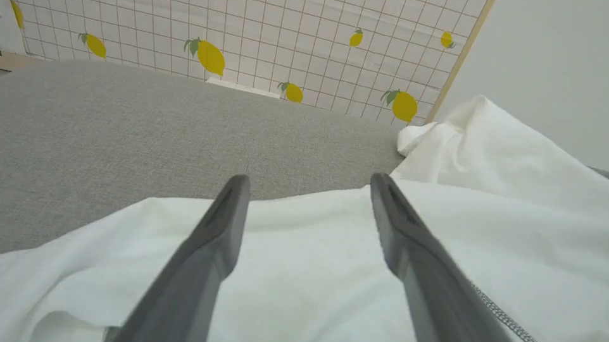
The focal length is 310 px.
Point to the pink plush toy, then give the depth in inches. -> I don't see any pink plush toy in this image.
Point to the lemon-patterned tiled wall, then give the depth in inches. -> x=248, y=8, 31.6in
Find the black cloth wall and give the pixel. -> I don't see a black cloth wall.
